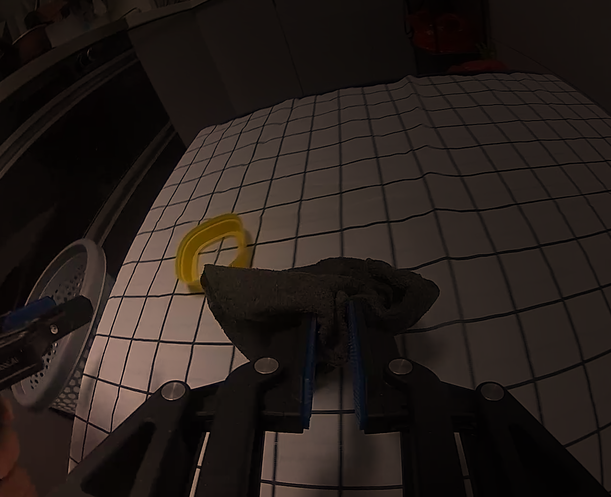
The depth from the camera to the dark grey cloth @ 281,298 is 130 millimetres.
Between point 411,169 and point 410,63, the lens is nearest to point 411,169.
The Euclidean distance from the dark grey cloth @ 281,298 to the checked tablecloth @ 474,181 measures 210 millimetres.
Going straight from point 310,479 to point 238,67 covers 1449 millimetres.
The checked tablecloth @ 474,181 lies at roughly 234 millimetres from the camera.
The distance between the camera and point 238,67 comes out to 1169 millimetres.
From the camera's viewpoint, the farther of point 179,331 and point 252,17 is point 252,17.
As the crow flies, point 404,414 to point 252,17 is 1395 millimetres.
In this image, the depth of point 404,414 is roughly 61 millimetres.
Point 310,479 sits 131 millimetres from the camera.
